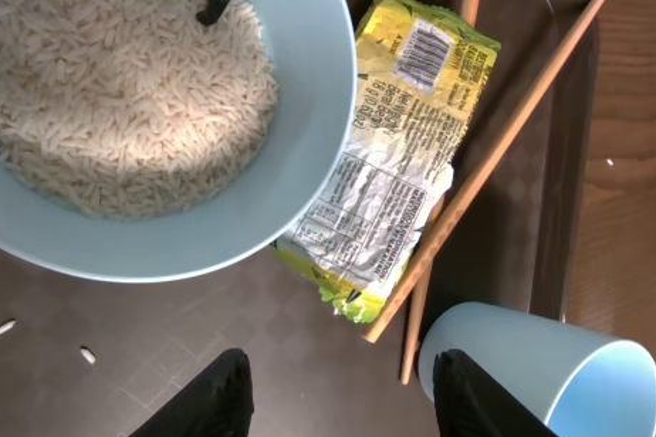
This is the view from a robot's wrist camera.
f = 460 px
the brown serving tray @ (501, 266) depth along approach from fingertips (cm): 15
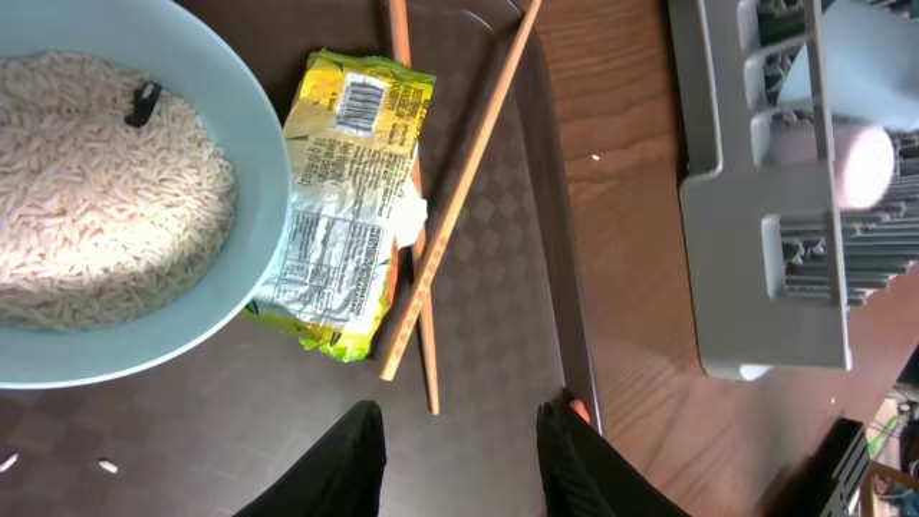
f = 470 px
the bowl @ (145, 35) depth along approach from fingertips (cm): 10
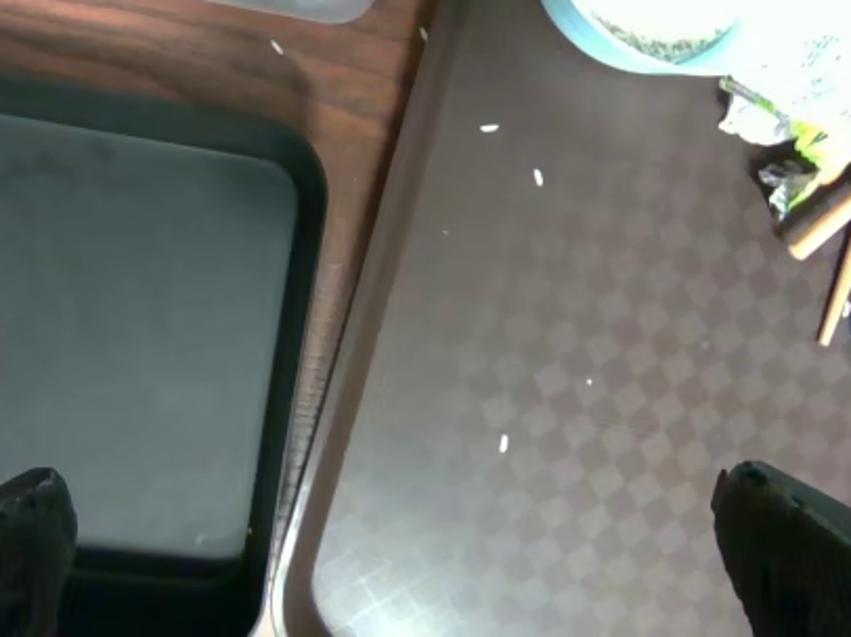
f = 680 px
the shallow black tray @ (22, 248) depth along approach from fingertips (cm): 16
